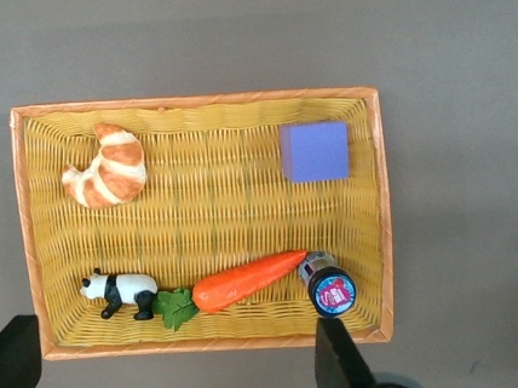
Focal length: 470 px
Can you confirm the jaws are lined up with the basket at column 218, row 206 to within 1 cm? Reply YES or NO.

NO

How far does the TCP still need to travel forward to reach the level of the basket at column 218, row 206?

40.1 cm

